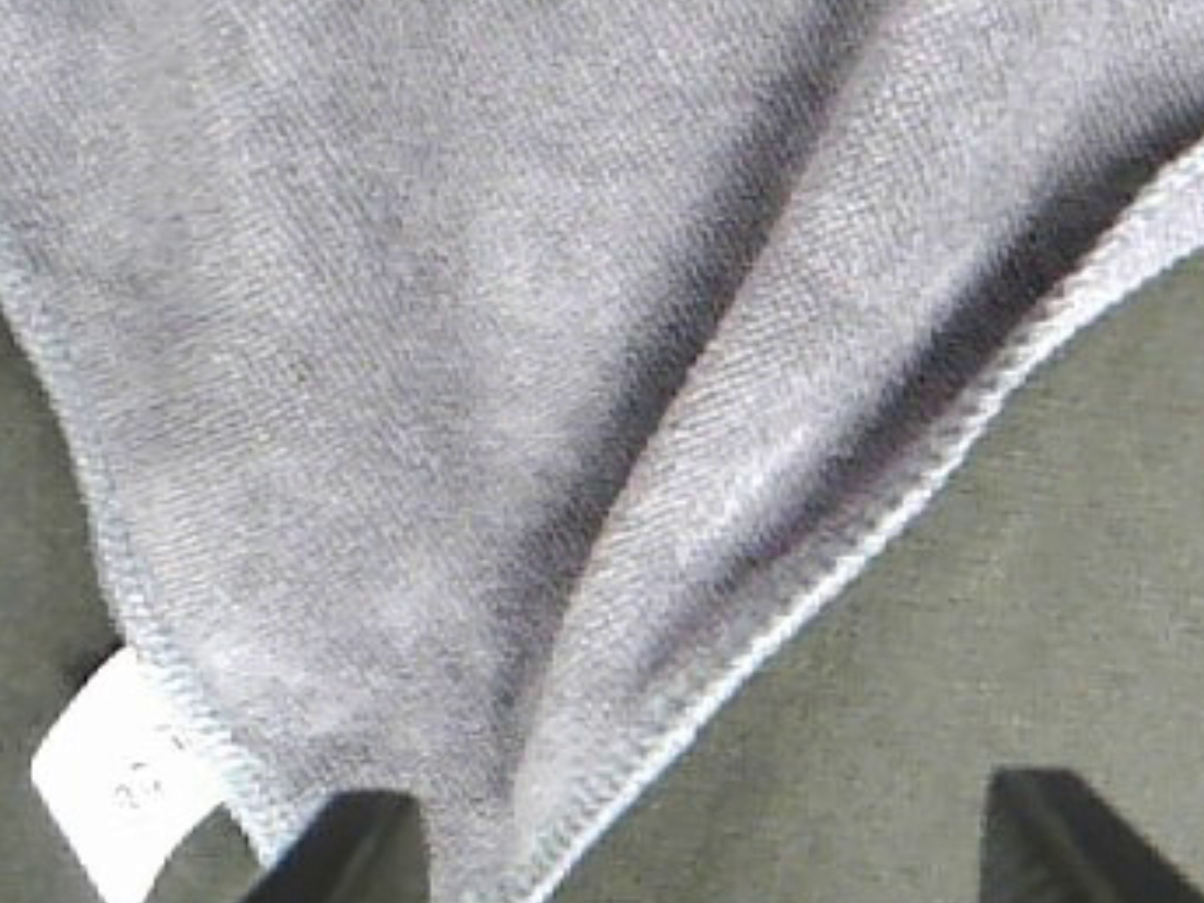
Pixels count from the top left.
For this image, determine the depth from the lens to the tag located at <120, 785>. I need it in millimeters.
Somewhere near 219 mm.

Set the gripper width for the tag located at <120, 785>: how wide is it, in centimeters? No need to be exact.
It measures about 2 cm.

